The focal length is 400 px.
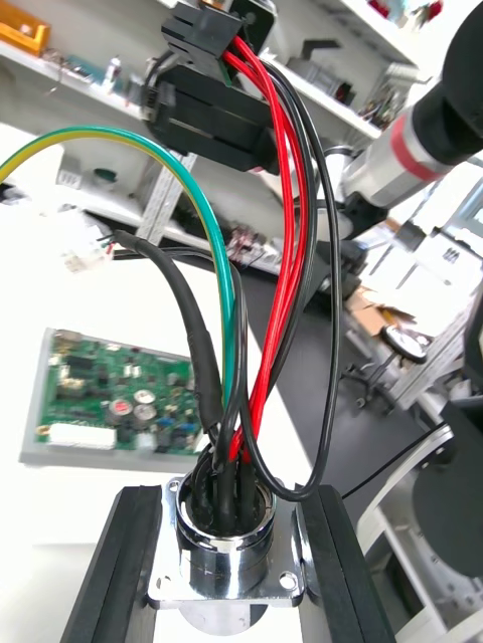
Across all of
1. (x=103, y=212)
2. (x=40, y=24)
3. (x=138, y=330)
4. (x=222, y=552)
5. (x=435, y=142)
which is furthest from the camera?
(x=103, y=212)

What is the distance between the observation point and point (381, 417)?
2.384m

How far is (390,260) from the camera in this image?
3.357 meters

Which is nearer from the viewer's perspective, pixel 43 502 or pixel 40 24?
pixel 43 502

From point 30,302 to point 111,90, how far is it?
6.760ft

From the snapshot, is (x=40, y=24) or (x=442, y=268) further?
(x=442, y=268)

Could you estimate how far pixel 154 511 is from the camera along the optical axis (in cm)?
10.0

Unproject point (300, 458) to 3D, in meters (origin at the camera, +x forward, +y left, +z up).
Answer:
(0.679, -0.107, -0.240)

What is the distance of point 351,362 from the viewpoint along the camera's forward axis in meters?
2.821

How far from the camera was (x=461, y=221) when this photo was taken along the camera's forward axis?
322.9cm

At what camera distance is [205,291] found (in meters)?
1.017

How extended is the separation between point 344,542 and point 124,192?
3.115 m

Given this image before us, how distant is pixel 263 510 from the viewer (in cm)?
10.0

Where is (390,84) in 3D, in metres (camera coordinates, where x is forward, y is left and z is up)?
(2.930, -1.145, 1.770)

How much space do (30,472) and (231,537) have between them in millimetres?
441

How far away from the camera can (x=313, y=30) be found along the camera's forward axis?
262.3 centimetres

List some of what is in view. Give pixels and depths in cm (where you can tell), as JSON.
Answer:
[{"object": "flanged socket", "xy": [226, 563], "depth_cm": 9.1}, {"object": "black plug", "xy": [203, 36]}]

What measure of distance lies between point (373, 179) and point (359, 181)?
0.068 ft
